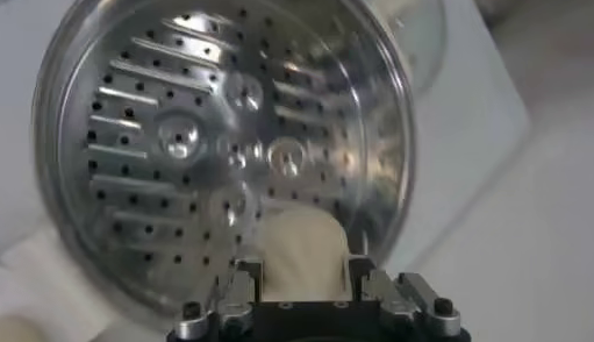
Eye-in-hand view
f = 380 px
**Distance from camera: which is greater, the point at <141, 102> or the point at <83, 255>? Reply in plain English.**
That would be the point at <141, 102>.

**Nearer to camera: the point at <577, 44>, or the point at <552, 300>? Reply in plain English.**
The nearer one is the point at <552, 300>.

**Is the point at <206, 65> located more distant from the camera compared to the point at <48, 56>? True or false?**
True

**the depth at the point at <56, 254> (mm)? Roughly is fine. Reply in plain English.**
Roughly 240 millimeters.

